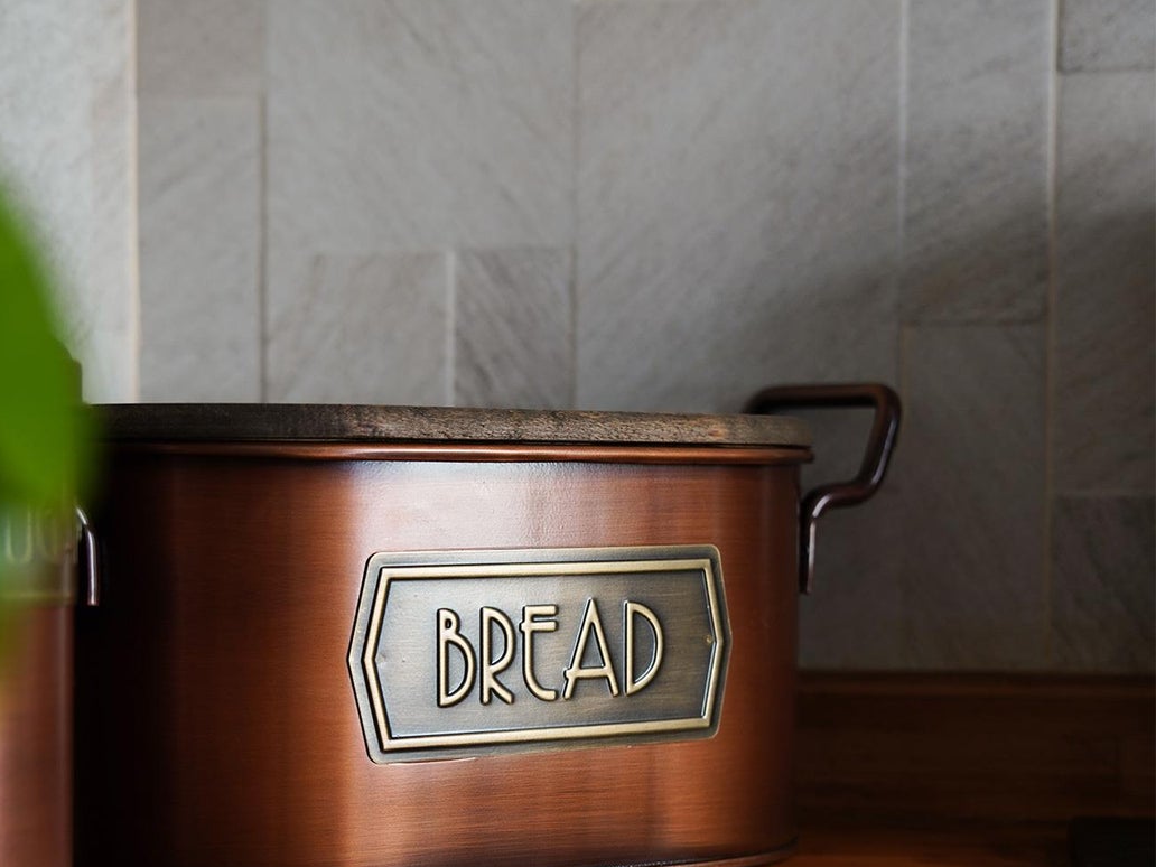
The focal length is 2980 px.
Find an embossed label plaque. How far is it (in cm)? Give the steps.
Pixel: (537, 648)
Edges: (350, 663), (728, 636)
Size in pixels = √((728 - 350)² + (663 - 636)²) = 379 px
True size ≈ 15.5 cm
Depth = focal length · true size / size in pixels = 2980 · 15.5 / 379 = 121.9 cm
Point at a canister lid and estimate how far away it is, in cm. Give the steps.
Pixel: (434, 425)
Edges: (102, 425), (804, 430)
Size in pixels = √((804 - 102)² + (430 - 425)²) = 702 px
True size ≈ 27.8 cm
Depth = focal length · true size / size in pixels = 2980 · 27.8 / 702 = 118.0 cm
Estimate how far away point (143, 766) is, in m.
1.19
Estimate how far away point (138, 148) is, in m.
1.57
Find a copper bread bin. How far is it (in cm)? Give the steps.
Pixel: (441, 650)
Edges: (76, 706), (807, 583)
Size in pixels = √((807 - 76)² + (706 - 583)²) = 741 px
True size ≈ 29.9 cm
Depth = focal length · true size / size in pixels = 2980 · 29.9 / 741 = 120.2 cm
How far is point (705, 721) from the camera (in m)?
1.27
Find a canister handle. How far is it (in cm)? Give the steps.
Pixel: (865, 469)
Edges: (808, 594), (848, 385)
Size in pixels = √((848 - 808)² + (594 - 385)²) = 213 px
True size ≈ 9.9 cm
Depth = focal length · true size / size in pixels = 2980 · 9.9 / 213 = 138.5 cm
